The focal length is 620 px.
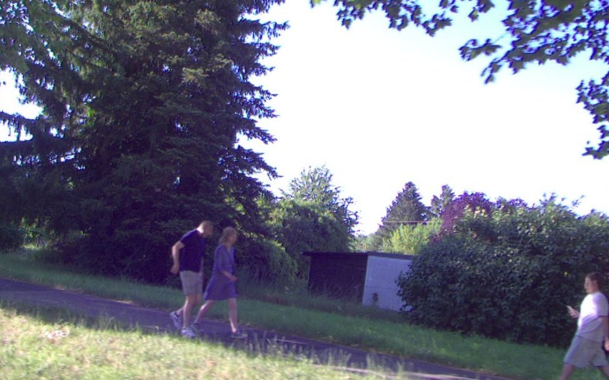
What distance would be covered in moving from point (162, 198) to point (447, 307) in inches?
461

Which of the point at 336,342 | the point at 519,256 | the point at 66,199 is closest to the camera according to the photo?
the point at 336,342

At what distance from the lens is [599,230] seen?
1989 centimetres

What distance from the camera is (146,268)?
88.6 ft

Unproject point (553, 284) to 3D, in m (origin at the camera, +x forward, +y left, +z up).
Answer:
(19.09, -7.39, -2.74)

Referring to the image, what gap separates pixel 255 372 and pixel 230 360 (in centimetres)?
56

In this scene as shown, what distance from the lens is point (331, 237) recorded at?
1790 inches

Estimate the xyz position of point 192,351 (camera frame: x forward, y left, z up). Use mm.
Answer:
(7821, 1470, -2035)

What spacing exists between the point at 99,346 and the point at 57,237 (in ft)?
84.3

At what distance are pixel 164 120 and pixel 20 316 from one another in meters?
15.9

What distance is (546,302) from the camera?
61.5ft

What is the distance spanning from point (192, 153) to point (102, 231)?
4.96 m

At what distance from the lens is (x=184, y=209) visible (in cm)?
2426

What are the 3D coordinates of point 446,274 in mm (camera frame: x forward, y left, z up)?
(19561, -4395, -2554)

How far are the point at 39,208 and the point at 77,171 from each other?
599 cm

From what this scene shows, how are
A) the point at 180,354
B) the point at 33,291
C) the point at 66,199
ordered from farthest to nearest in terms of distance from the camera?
the point at 66,199 → the point at 33,291 → the point at 180,354

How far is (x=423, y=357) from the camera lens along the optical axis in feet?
33.7

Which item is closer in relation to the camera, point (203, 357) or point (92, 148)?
point (203, 357)

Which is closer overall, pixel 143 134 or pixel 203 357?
pixel 203 357

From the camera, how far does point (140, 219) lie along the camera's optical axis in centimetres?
2459

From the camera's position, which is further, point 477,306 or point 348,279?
point 348,279

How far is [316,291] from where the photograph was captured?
27678mm

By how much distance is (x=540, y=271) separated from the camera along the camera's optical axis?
19047mm
